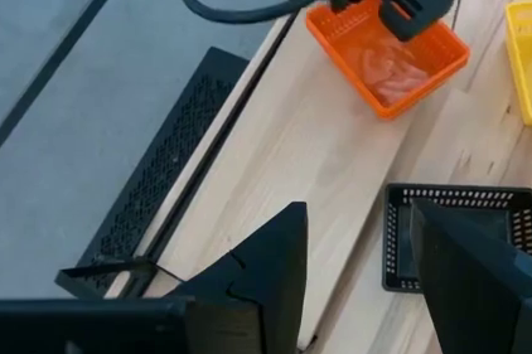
> Would the tool's pointing direction hit within 5cm of the orange basket located at column 396, row 69? Write 1 for yes and 0 for no.
0
> Could you work out how far sideways the hand must move to line up with the black basket located at column 502, row 207?
20cm right.
